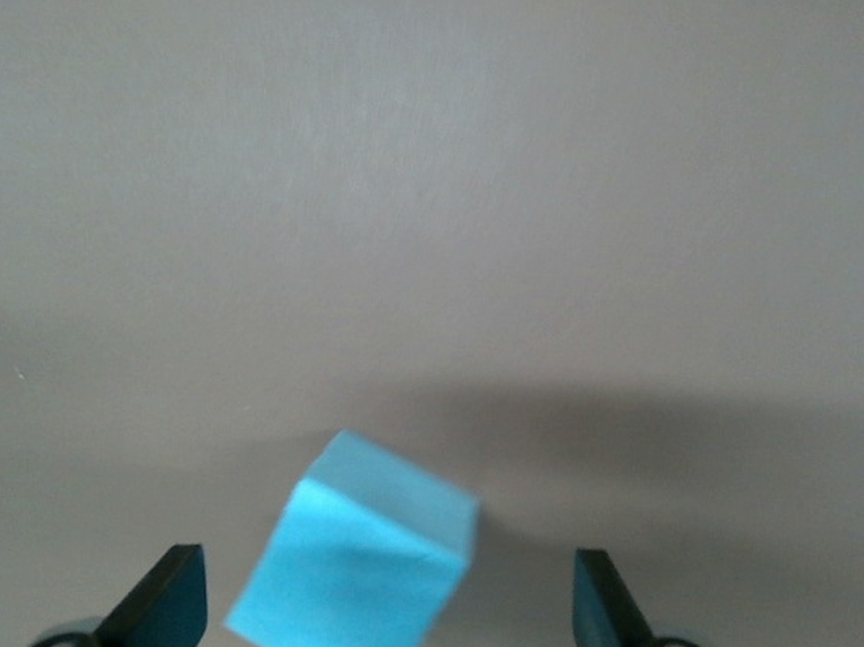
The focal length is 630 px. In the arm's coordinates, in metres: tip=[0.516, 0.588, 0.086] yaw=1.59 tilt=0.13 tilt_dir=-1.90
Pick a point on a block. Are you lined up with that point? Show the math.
Block: at (365, 558)
Spot straight below the gripper: (438, 462)
Gap right in the image ≈ -0.017 m
Gap up in the image ≈ -0.017 m
Image right, in the arm's axes = (cos(yaw), sin(yaw)) = (cos(1.59), sin(1.59)) = (-0.019, 1.000)
Image up, in the arm's axes = (-sin(yaw), cos(yaw)) = (-1.000, -0.019)
Move = gap right × image right + gap up × image up = -0.017 × (-0.019, 1.000) + (-0.017) × (-1.000, -0.019) = (0.017, -0.017) m
New position = tip + move = (0.516, 0.588) + (0.017, -0.017) = (0.533, 0.571) m
Length of the move = √(0.017² + (-0.017)²) = 0.024 m
Lined up (within 0.02 m)? 0.024 ≥ 0.02, so no
